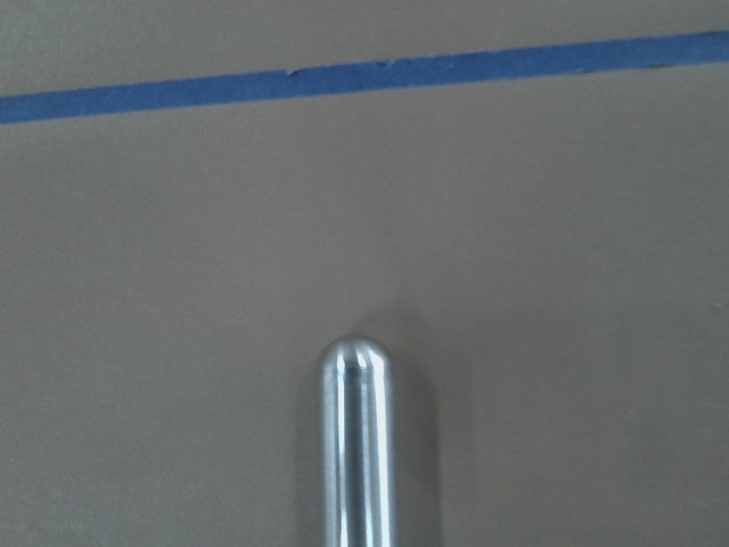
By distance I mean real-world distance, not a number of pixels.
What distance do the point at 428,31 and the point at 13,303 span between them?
0.572 feet

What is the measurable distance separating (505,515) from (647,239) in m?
0.102

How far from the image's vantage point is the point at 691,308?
17.0 centimetres

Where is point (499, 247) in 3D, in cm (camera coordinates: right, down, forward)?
(4.4, -0.9, 17.5)

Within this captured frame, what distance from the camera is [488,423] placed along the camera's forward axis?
176 mm

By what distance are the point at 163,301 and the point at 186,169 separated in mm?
47

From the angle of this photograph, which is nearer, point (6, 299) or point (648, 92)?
point (648, 92)

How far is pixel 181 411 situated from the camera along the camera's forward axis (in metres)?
0.185

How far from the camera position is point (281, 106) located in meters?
0.180

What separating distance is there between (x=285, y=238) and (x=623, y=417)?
12.6cm

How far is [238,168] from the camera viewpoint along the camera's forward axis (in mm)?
182

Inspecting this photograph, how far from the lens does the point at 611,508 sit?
174 millimetres

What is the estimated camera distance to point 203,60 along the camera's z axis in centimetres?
18.3

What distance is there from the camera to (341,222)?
179mm

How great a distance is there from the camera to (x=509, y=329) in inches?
6.90

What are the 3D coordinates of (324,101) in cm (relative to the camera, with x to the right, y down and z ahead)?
(-1.4, -5.9, 17.9)

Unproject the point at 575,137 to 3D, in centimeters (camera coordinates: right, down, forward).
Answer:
(6.8, -4.5, 17.2)

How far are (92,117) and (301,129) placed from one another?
7.5 centimetres

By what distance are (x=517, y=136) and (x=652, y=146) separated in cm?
4.3

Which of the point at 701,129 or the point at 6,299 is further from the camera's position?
the point at 6,299
